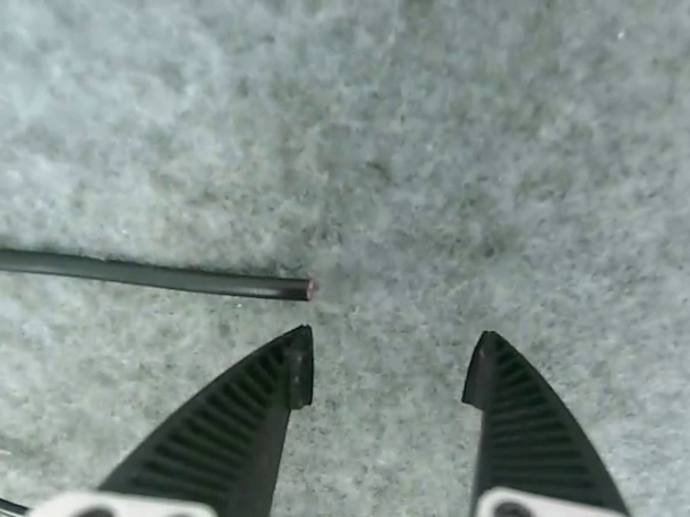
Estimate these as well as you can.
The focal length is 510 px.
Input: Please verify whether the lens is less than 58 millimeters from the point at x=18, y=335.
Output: no
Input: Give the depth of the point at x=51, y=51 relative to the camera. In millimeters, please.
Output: Around 106 millimeters.
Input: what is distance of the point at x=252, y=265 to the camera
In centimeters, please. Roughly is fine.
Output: Approximately 12 centimeters.
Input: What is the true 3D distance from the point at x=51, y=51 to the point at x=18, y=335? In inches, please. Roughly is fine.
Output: Just about 3 inches.
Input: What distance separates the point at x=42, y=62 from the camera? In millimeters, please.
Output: I'd estimate 107 millimeters.
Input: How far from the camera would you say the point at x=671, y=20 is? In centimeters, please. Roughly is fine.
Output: It's 10 centimeters away.
